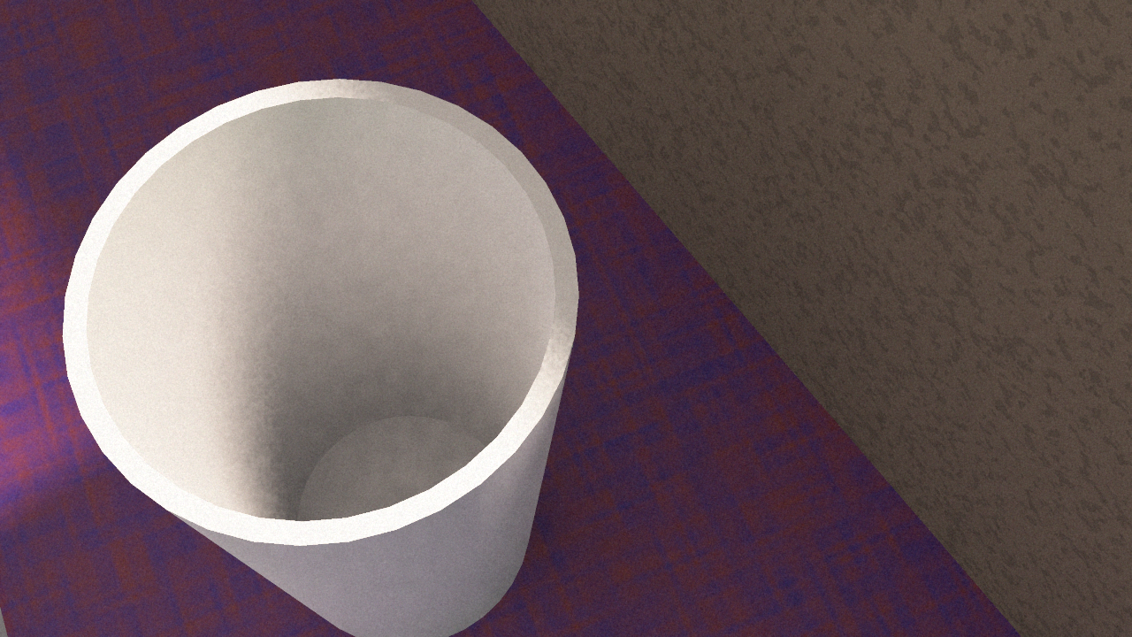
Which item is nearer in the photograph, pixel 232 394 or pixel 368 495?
pixel 232 394

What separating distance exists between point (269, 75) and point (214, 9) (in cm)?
2.3

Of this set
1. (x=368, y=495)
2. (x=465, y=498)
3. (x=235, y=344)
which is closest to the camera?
(x=465, y=498)

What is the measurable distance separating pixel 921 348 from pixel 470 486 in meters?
0.091

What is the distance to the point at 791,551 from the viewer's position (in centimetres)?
27.8

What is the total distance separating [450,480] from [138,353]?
55 millimetres

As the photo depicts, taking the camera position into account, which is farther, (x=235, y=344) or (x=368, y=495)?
(x=368, y=495)

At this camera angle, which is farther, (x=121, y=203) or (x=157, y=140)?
(x=157, y=140)

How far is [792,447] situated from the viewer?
287 millimetres

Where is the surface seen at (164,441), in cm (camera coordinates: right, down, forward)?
(-5.6, 1.7, 20.9)

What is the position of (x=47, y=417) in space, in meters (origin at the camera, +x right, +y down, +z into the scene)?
(-0.102, 0.019, 0.292)

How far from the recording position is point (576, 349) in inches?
11.67

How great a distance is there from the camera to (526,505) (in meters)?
0.224

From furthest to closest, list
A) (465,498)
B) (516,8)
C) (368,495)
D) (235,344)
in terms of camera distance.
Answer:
(516,8)
(368,495)
(235,344)
(465,498)

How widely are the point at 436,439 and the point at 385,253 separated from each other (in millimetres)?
58

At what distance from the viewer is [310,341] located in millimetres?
254

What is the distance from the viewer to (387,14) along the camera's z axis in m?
0.331

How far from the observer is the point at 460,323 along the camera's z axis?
249 millimetres

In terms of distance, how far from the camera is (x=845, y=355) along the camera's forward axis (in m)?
0.266

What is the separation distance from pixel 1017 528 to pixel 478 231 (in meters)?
0.103

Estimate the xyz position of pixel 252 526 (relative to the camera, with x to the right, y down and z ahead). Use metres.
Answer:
(-0.038, 0.025, 0.179)

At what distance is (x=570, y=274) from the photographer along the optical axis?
0.192 m

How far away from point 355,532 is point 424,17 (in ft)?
0.586
